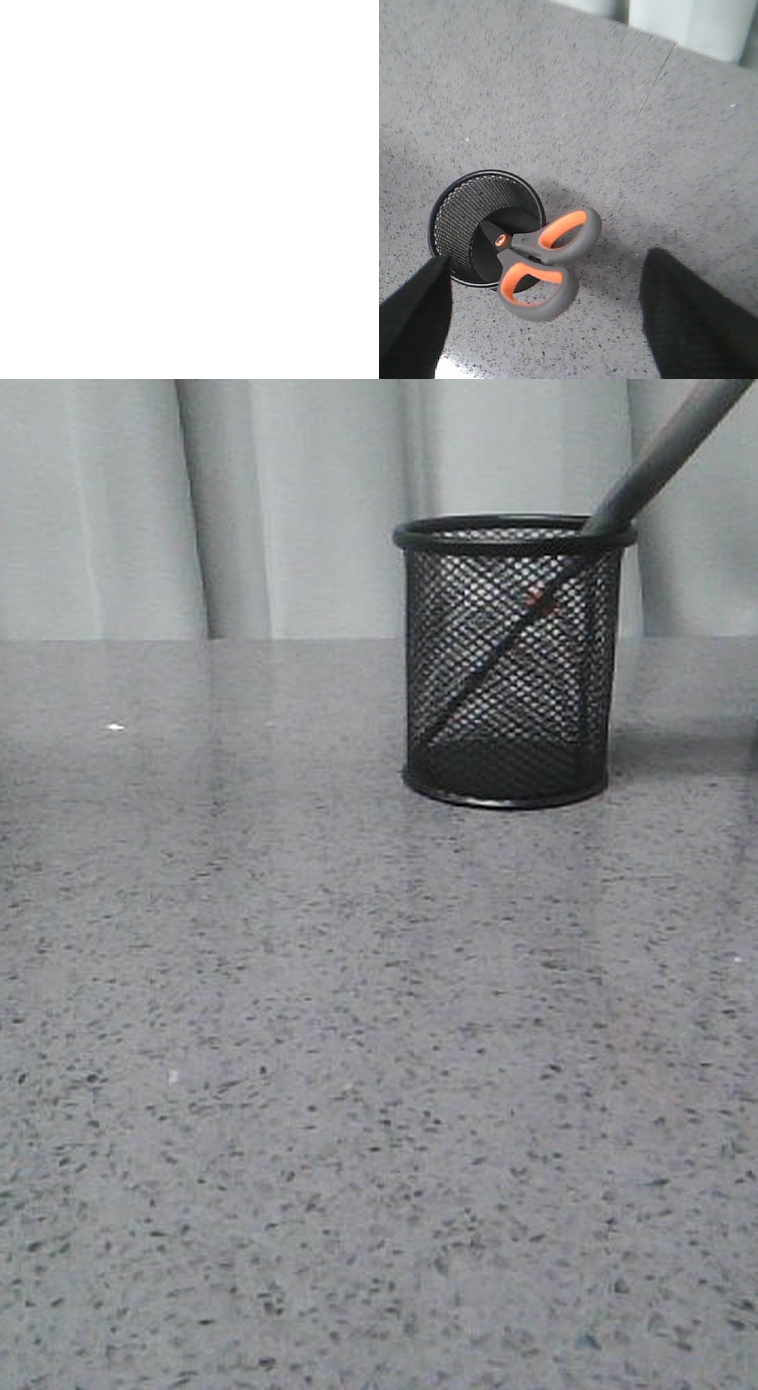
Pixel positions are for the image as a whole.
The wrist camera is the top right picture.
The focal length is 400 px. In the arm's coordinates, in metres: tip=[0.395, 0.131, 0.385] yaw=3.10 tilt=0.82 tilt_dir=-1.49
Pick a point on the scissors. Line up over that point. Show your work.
Scissors: pixel (540, 264)
Spot straight below the gripper: (588, 338)
Offset right in the image ~ -0.022 m
Offset up in the image ~ 0.036 m
Image right, in the arm's axes = (cos(yaw), sin(yaw)) = (cos(3.10), sin(3.10)) = (-0.999, 0.042)
Image up, in the arm's axes = (-sin(yaw), cos(yaw)) = (-0.042, -0.999)
Move = offset right * image right + offset up * image up = -0.022 * (-0.999, 0.042) + 0.036 * (-0.042, -0.999) = (0.020, -0.037) m
New position = tip + move = (0.395, 0.131) + (0.020, -0.037) = (0.415, 0.094) m
Distance to move = sqrt(0.020**2 + (-0.037)**2) = 0.042 m
Lined up before the move (within 0.02 m)? 0.042 >= 0.02, so no
